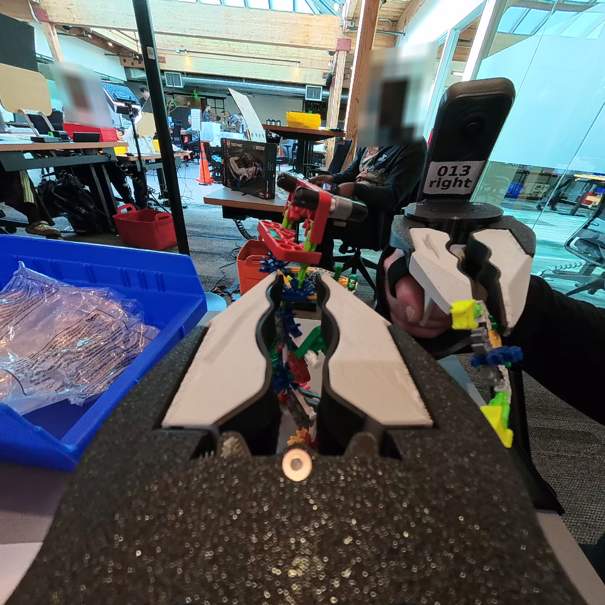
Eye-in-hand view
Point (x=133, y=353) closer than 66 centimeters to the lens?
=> Yes
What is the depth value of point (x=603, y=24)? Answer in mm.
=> 1629 millimeters
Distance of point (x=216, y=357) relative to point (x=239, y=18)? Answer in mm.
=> 7448 millimeters
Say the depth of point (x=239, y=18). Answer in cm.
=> 492.5 centimeters
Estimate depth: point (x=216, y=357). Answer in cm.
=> 8.1 centimeters
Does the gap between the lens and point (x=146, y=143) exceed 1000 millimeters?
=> Yes
